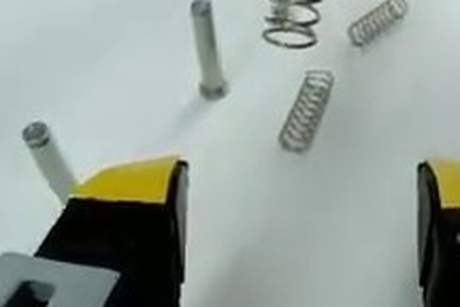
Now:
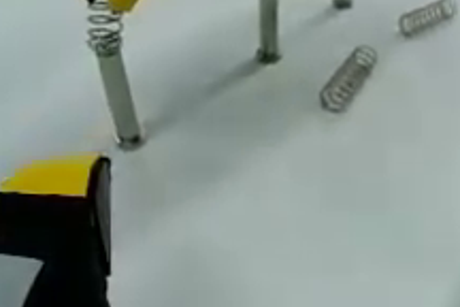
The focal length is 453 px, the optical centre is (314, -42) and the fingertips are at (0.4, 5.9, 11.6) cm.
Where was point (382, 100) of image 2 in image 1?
[346, 128]
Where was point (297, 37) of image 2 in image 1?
[241, 63]
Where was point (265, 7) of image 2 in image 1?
[202, 40]
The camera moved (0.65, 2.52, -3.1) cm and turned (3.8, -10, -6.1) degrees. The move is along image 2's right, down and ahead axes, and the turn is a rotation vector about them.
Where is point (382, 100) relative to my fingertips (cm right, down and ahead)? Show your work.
Match in image 1: (346, 128)
Lens distortion: small
Corrected for the turn = (346, 128) rotated by (-3.8, 10, 6.1) degrees = (408, 175)
Parallax in y = 175 - 100 = 75 px
Pixels from centre = 175 - (-42) = 217 px
Depth = (focal length · move down - pixels from centre · move ahead) / parallax = (453 · 2.52 - 217 · (-3.1)) / 75 = (1141.56 - (-672.7)) / 75 = 1814.26 / 75 = 24.2 cm
Right of the camera ≈ 3.8 cm
Down from the camera ≈ 7.9 cm
Offset = (right, down, depth) - fingertips = (3.8, 7.9, 24.2) - (0.4, 5.9, 11.6) = (3.4, 2.0, 12.6) cm
Between the fingers? no
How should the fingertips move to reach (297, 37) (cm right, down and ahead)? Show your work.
Match in image 1: (241, 63)
Lens distortion: small
Corrected for the turn = (241, 63) rotated by (-3.8, 10, 6.1) degrees = (308, 89)
Parallax in y = 89 - 37 = 52 px
Pixels from centre = 89 - (-42) = 131 px
Depth = (focal length · move down - pixels from centre · move ahead) / parallax = (453 · 2.52 - 131 · (-3.1)) / 52 = (1141.56 - (-406.1)) / 52 = 1547.66 / 52 = 29.8 cm
Right of the camera = (x - centre x) · depth / focal length = (297 - 314) · 29.8 / 453 = -1.1 cm
Down from the camera = (y - centre y) · depth / focal length = (37 - (-42)) · 29.8 / 453 = 5.2 cm
Offset = (right, down, depth) - fingertips = (-1.1, 5.2, 29.8) - (0.4, 5.9, 11.6) = (-1.5, -0.7, 18.2) cm
Between the fingers? no
